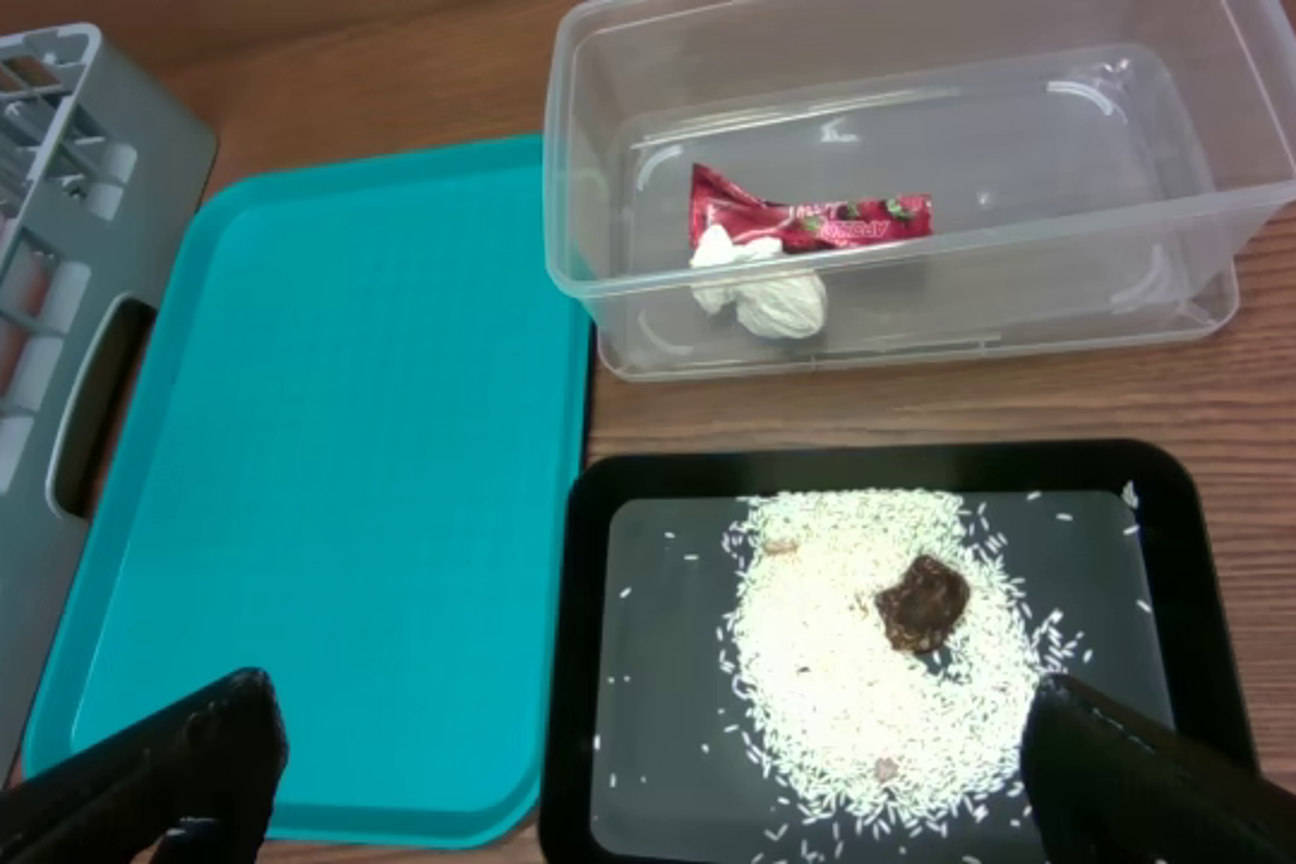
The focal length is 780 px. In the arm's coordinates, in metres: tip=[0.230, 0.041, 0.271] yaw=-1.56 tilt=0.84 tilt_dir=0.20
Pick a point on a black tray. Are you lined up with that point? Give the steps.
Black tray: at (694, 817)
Where the gripper would land if lowered straight down: (776, 743)
Offset right in the picture ≈ -0.037 m
Offset up in the picture ≈ -0.032 m
Picture right, in the arm's axes = (cos(yaw), sin(yaw)) = (cos(-1.56), sin(-1.56)) = (0.011, -1.000)
Picture up, in the arm's axes = (-sin(yaw), cos(yaw)) = (1.000, 0.011)
Move = offset right × picture right + offset up × picture up = -0.037 × (0.011, -1.000) + (-0.032) × (1.000, 0.011) = (-0.032, 0.037) m
New position = tip + move = (0.230, 0.041) + (-0.032, 0.037) = (0.198, 0.078) m
Length of the move = √((-0.032)² + 0.037²) = 0.049 m
Lined up (within 0.02 m)? 0.049 ≥ 0.02, so no
